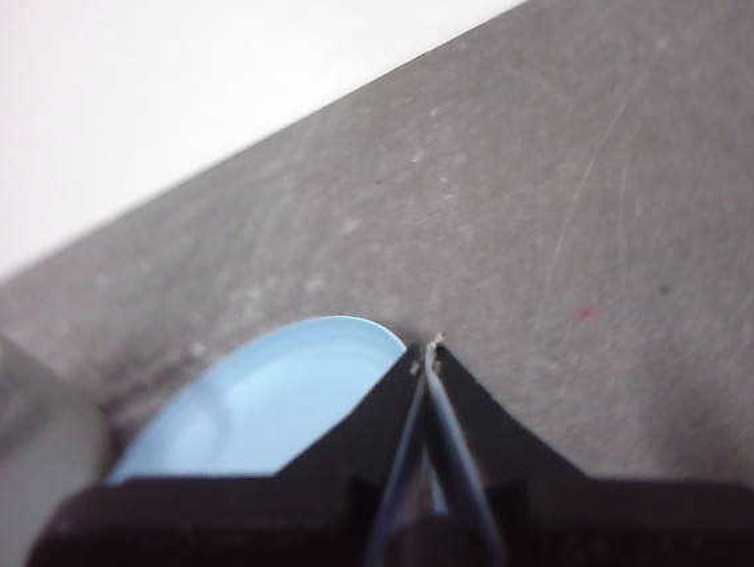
how far r the fingers from the blue plate at [286, 386]
A: 43 cm B: 24 cm
Answer: B
